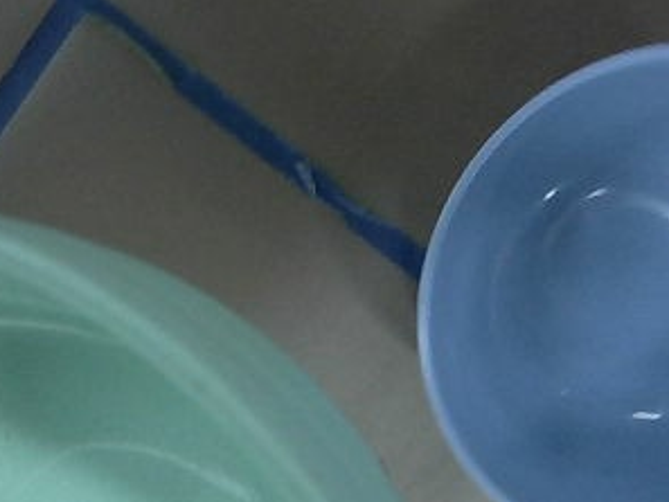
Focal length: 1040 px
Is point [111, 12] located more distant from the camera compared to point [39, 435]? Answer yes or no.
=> yes
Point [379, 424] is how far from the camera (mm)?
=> about 375 millimeters
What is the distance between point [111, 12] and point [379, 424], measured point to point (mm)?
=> about 171 millimeters
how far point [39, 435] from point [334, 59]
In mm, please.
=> about 214 millimeters
